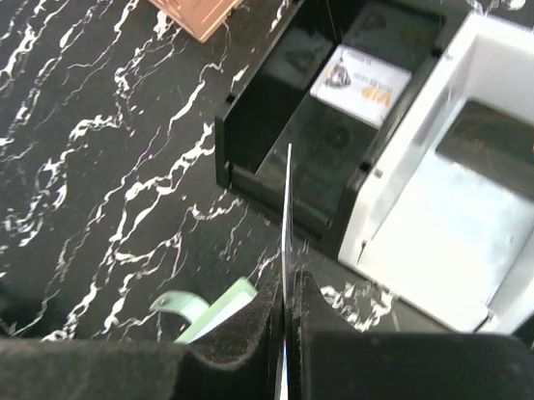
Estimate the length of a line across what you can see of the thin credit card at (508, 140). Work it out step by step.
Physical size: about 5.2 cm
Endpoints: (489, 178), (520, 119)
Size in the image = sqrt((520 - 489)^2 + (178 - 119)^2) = 67 px
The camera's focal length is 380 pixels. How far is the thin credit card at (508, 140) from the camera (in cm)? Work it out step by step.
Distance from the camera = focal length * physical size / size in the image = 380 * 5.2 / 67 = 29.5 cm
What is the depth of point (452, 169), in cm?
30.0
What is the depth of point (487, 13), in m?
0.32
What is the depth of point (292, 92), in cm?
32.2
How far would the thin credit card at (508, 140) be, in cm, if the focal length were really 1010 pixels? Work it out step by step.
Distance from the camera = focal length * physical size / size in the image = 1010 * 5.2 / 67 = 78.4 cm
